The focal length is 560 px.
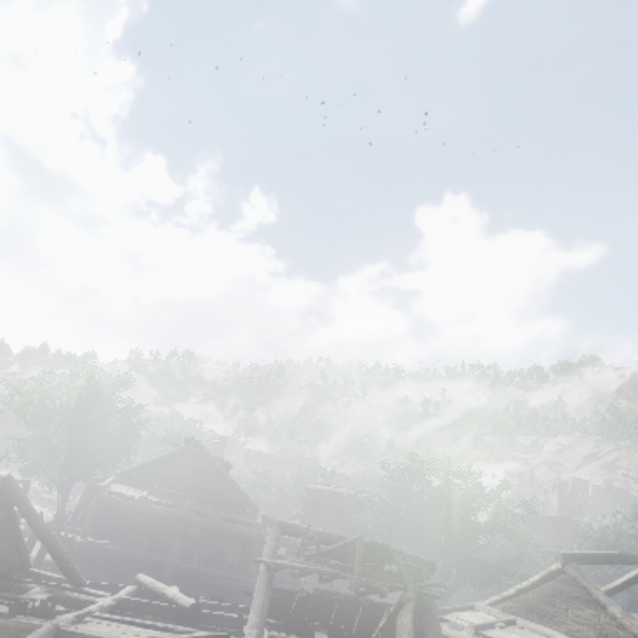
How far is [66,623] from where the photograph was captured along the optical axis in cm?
1291

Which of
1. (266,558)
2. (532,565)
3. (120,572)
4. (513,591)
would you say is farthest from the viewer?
(532,565)

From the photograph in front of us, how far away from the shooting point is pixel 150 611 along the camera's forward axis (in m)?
18.0

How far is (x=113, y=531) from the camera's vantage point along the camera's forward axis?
1170 inches

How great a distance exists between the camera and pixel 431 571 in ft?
56.4

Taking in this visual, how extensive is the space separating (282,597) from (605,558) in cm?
1216

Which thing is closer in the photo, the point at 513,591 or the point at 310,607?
the point at 310,607

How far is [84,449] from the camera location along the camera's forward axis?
128 ft

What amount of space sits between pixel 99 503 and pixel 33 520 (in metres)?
11.1

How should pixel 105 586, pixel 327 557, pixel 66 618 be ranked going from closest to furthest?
1. pixel 66 618
2. pixel 327 557
3. pixel 105 586

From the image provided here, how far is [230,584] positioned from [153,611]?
10662 mm

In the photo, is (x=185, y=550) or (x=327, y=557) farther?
(x=185, y=550)

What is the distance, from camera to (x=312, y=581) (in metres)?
40.3

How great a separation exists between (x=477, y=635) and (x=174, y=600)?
37.1ft

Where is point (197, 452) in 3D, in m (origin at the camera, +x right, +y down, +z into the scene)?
(-7.32, 8.17, 32.22)

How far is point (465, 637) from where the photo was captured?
2110 cm

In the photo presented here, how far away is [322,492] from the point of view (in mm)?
39848

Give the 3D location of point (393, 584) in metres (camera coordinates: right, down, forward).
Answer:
(1.94, 7.26, 14.92)

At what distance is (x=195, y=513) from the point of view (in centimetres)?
3105

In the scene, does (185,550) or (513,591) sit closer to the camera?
(513,591)

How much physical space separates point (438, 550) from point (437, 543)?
0.41 m

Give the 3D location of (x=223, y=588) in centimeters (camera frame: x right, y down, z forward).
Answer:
(-536, 1501, 2981)

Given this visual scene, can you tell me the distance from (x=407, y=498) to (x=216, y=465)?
12.3 metres
